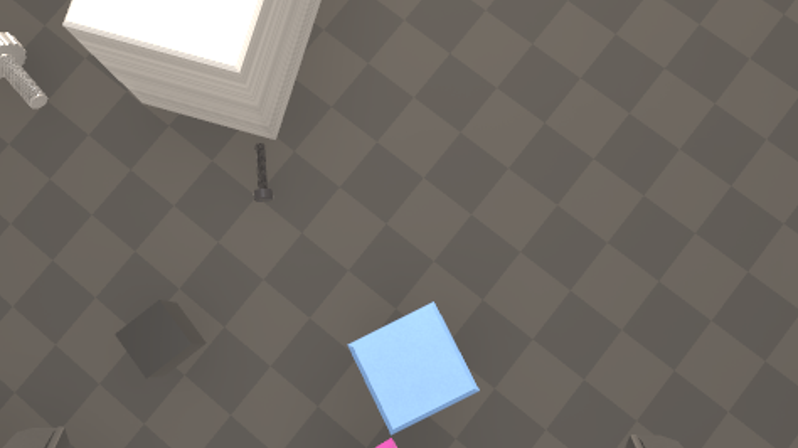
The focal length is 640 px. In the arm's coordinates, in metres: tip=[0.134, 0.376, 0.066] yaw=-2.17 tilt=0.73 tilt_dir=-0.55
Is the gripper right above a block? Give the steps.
Block: pixel (413, 368)
Spot straight below the gripper: (364, 385)
Offset right in the image ≈ 0.017 m
Offset up in the image ≈ 0.008 m
Image right, in the arm's axes = (cos(yaw), sin(yaw)) = (cos(-2.17), sin(-2.17)) = (-0.564, -0.826)
Image up, in the arm's axes = (-sin(yaw), cos(yaw)) = (0.826, -0.564)
Move = offset right × image right + offset up × image up = 0.017 × (-0.564, -0.826) + 0.008 × (0.826, -0.564) = (-0.003, -0.019) m
Target = tip + move = (0.134, 0.376) + (-0.003, -0.019) = (0.131, 0.357) m
Distance to move = √((-0.003)² + (-0.019)²) = 0.019 m
Lined up (within 0.02 m)? 0.019 < 0.02, so yes
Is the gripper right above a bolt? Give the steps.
Bolt: pixel (261, 189)
Spot straight below the gripper: (364, 385)
Offset right in the image ≈ -0.041 m
Offset up in the image ≈ 0.075 m
Image right, in the arm's axes = (cos(yaw), sin(yaw)) = (cos(-2.17), sin(-2.17)) = (-0.564, -0.826)
Image up, in the arm's axes = (-sin(yaw), cos(yaw)) = (0.826, -0.564)
Move = offset right × image right + offset up × image up = -0.041 × (-0.564, -0.826) + 0.075 × (0.826, -0.564) = (0.085, -0.008) m
Target = tip + move = (0.134, 0.376) + (0.085, -0.008) = (0.219, 0.368) m
Distance to move = √(0.085² + (-0.008)²) = 0.085 m
Lined up (within 0.02 m)? 0.085 ≥ 0.02, so no
